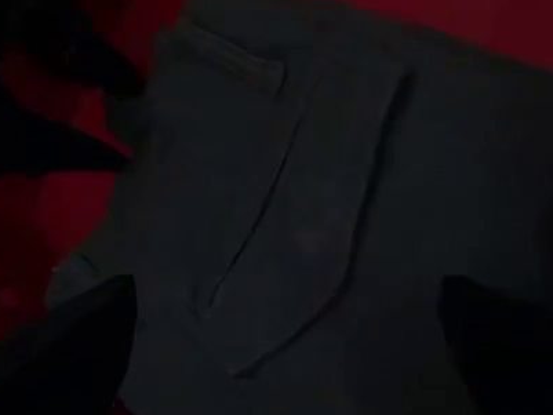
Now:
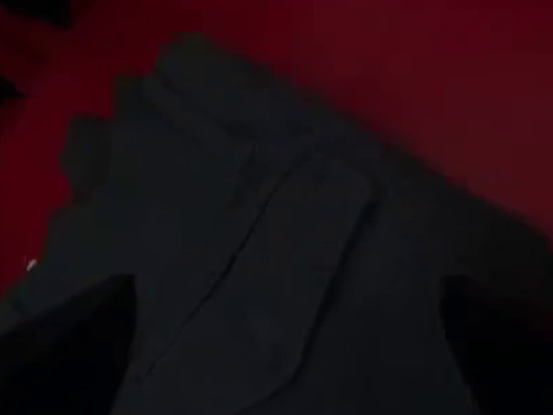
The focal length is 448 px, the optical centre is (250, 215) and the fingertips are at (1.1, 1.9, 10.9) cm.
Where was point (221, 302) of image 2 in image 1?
[272, 228]
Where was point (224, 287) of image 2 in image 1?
[274, 214]
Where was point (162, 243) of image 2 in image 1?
[214, 183]
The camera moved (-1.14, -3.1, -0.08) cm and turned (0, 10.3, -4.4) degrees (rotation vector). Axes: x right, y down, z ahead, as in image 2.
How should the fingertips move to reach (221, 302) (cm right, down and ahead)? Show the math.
Same point in image 1: (272, 228)
Lens distortion: small
Without the rotation = (272, 228) rotated by (0, -10.3, 4.4) degrees = (190, 227)
Shift in y = 227 − 302 = -75 px
Pixels from centre = 227 − 215 = 12 px
Depth = (focal length × move down − pixels from centre × move ahead) / shift = (448 × (-3.1) − 12 × (-0.08)) / (-75) = (-1388.8 − (-0.96)) / (-75) = -1387.84 / (-75) = 18.5 cm
Right of the camera = (x − centre x) × depth / focal length = (221 − 250) × 18.5 / 448 = -1.2 cm
Down from the camera = (y − centre y) × depth / focal length = (302 − 215) × 18.5 / 448 = 3.6 cm
Offset = (right, down, depth) − fingertips = (-1.2, 3.6, 18.5) − (1.1, 1.9, 10.9) = (-2.3, 1.7, 7.6) cm
Between the fingers? no
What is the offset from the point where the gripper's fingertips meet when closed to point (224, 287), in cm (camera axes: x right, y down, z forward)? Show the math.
Same point in image 1: (274, 214)
Lens distortion: small
Without the rotation = (274, 214) rotated by (0, -10.3, 4.4) degrees = (193, 213)
Shift in y = 213 − 287 = -74 px
Pixels from centre = 213 − 215 = -2 px
Depth = (focal length × move down − pixels from centre × move ahead) / shift = (448 × (-3.1) − (-2) × (-0.08)) / (-74) = (-1388.8 − 0.16) / (-74) = -1388.96 / (-74) = 18.8 cm
Right of the camera = (x − centre x) × depth / focal length = (224 − 250) × 18.8 / 448 = -1.1 cm
Down from the camera = (y − centre y) × depth / focal length = (287 − 215) × 18.8 / 448 = 3.0 cm
Offset = (right, down, depth) − fingertips = (-1.1, 3.0, 18.8) − (1.1, 1.9, 10.9) = (-2.2, 1.1, 7.9) cm
Between the fingers? no
